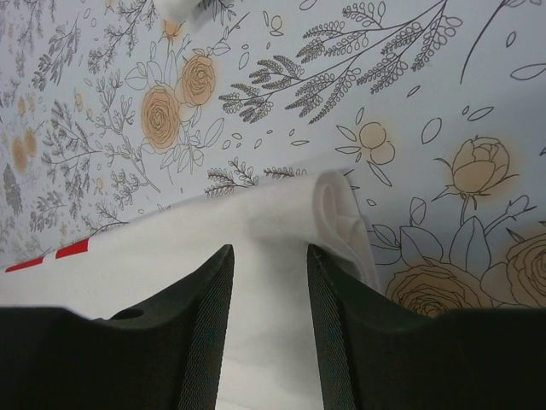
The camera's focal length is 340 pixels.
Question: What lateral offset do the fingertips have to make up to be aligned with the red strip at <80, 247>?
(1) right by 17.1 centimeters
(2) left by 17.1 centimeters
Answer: 2

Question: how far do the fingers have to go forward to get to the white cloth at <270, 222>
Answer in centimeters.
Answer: 1.5 centimeters

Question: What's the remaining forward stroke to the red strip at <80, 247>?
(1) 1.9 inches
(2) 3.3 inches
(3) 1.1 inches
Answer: 2

